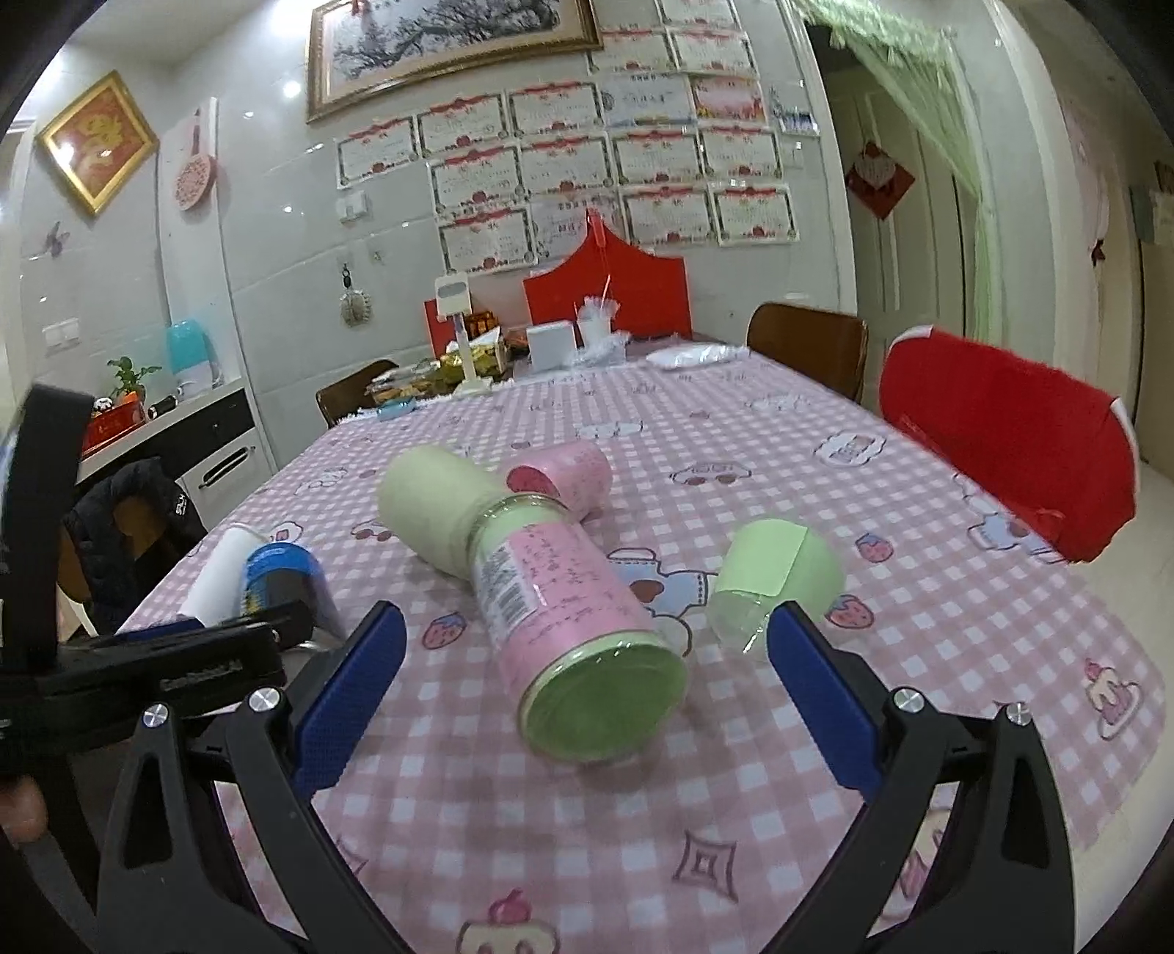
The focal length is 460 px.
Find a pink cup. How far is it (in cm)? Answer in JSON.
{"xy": [566, 478], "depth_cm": 31.3}
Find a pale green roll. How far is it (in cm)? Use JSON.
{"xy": [434, 507], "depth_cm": 26.9}
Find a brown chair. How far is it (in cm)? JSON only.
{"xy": [808, 346], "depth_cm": 79.0}
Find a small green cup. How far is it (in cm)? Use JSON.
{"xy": [771, 580], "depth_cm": 17.3}
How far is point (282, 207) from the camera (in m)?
1.047
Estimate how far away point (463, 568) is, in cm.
25.9
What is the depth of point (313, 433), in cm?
138.7
